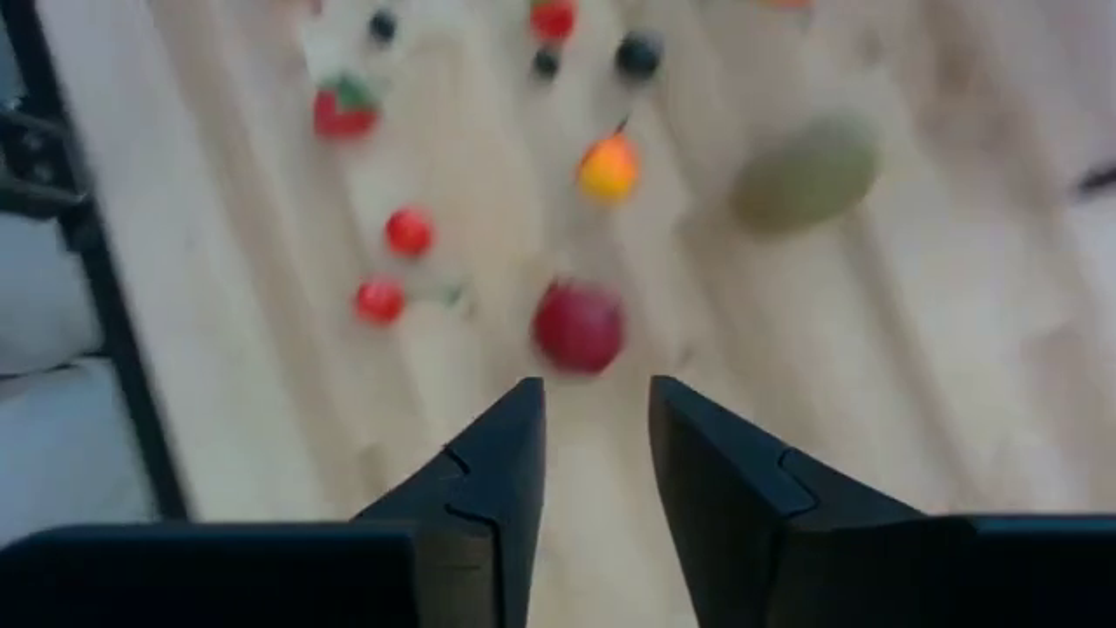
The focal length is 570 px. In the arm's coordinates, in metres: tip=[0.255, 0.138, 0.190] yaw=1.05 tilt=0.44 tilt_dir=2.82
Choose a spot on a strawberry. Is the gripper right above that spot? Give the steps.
Strawberry: pixel (346, 105)
Spot straight below the gripper: (607, 372)
Gap right in the picture ≈ -0.134 m
Gap up in the picture ≈ 0.137 m
Picture right, in the arm's axes = (cos(yaw), sin(yaw)) = (cos(1.05), sin(1.05)) = (0.498, 0.867)
Picture up, in the arm's axes = (-sin(yaw), cos(yaw)) = (-0.867, 0.498)
Move = gap right × picture right + gap up × picture up = -0.134 × (0.498, 0.867) + 0.137 × (-0.867, 0.498) = (-0.186, -0.048) m
Target = tip + move = (0.255, 0.138) + (-0.186, -0.048) = (0.069, 0.090) m
Distance to move = √((-0.186)² + (-0.048)²) = 0.192 m
Lined up (within 0.02 m)? 0.192 ≥ 0.02, so no
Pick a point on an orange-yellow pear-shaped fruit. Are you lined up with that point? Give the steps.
Orange-yellow pear-shaped fruit: pixel (611, 164)
Spot straight below the gripper: (607, 372)
Gap right in the picture ≈ 0.002 m
Gap up in the picture ≈ 0.105 m
Picture right, in the arm's axes = (cos(yaw), sin(yaw)) = (cos(1.05), sin(1.05)) = (0.498, 0.867)
Picture up, in the arm's axes = (-sin(yaw), cos(yaw)) = (-0.867, 0.498)
Move = gap right × picture right + gap up × picture up = 0.002 × (0.498, 0.867) + 0.105 × (-0.867, 0.498) = (-0.090, 0.054) m
Target = tip + move = (0.255, 0.138) + (-0.090, 0.054) = (0.165, 0.192) m
Distance to move = √((-0.090)² + 0.054²) = 0.105 m
Lined up (within 0.02 m)? 0.105 ≥ 0.02, so no
